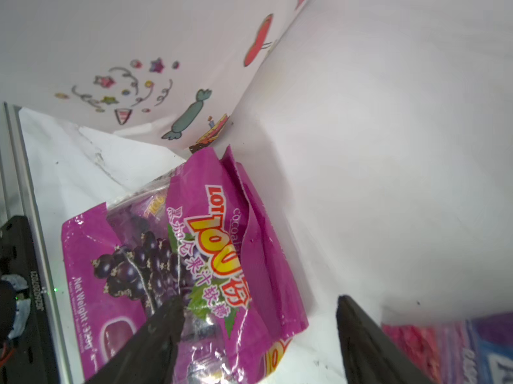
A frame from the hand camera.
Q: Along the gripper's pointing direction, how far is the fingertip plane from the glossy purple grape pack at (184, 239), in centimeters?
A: 4.1 centimeters
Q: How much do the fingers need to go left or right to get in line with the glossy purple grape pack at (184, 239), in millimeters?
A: 42 millimeters left
